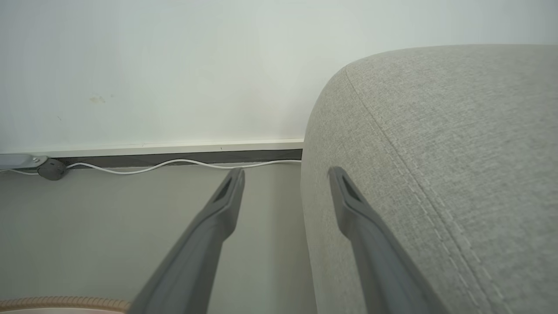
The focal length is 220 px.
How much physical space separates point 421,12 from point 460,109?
1.030 feet

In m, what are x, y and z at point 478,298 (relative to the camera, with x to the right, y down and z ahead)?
(0.067, 0.048, 0.068)

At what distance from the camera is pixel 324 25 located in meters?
0.342

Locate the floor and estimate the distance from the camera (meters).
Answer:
(109, 218), 0.427 meters

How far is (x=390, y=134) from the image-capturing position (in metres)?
0.130

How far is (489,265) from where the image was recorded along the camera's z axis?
0.071 m

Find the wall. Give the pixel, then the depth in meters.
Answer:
[174,65], 0.381 meters

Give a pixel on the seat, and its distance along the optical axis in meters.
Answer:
(436, 131), 0.114 meters

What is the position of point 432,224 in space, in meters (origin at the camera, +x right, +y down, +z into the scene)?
(0.065, 0.029, 0.090)

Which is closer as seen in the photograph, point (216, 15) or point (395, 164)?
point (395, 164)

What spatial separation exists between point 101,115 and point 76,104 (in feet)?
0.153

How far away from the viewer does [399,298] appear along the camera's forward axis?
54 millimetres

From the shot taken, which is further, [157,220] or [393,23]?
[157,220]

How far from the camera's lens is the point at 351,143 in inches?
6.07

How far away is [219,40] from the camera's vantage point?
13.97 inches

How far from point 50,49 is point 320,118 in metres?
0.479

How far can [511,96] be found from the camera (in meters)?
0.113

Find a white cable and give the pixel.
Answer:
(176, 160)

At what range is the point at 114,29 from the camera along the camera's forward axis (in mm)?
337

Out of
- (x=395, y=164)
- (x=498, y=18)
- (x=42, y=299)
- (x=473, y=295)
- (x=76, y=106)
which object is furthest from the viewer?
(x=76, y=106)
